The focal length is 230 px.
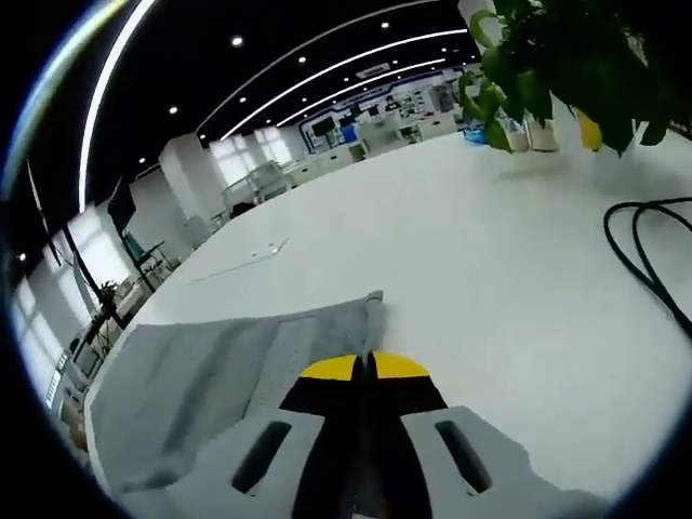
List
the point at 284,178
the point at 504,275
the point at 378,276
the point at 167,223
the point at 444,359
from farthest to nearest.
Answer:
the point at 167,223 → the point at 284,178 → the point at 378,276 → the point at 504,275 → the point at 444,359

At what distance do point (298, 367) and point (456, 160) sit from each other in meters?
0.429

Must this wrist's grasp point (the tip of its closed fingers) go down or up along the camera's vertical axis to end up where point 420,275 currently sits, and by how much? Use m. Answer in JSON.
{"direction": "up", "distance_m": 0.037}

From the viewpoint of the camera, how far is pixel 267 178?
2.668 m

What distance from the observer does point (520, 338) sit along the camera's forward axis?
0.308 ft

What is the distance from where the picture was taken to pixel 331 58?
3.610 meters

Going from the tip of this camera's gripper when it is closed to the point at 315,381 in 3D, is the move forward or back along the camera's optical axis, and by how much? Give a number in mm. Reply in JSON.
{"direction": "back", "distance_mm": 48}

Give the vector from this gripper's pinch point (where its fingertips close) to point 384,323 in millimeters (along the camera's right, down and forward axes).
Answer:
(6, -7, 20)

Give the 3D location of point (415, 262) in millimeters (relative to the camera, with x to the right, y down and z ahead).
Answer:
(49, 9, 190)

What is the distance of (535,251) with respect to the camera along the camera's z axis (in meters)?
0.136

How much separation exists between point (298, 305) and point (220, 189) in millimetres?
4956

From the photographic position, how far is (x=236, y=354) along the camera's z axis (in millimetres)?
173

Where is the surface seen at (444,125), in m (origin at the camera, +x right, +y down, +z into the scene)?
(0.904, -1.311, 2.007)

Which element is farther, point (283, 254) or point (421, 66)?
point (421, 66)

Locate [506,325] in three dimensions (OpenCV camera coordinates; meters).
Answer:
(0.084, 0.042, 0.105)

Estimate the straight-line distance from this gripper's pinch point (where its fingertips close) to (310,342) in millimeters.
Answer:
51

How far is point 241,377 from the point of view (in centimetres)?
14.5

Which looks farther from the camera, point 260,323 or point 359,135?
point 359,135

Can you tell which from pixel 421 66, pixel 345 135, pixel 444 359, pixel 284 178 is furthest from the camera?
pixel 421 66

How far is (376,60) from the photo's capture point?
14.095ft

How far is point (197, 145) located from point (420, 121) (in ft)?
14.538

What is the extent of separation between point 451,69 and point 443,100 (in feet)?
12.681

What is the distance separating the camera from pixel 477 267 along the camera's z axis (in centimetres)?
15.3

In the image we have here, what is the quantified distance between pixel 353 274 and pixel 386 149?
240.5 cm

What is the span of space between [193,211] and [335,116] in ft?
13.953

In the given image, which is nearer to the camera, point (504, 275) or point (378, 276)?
point (504, 275)

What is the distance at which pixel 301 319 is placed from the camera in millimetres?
179
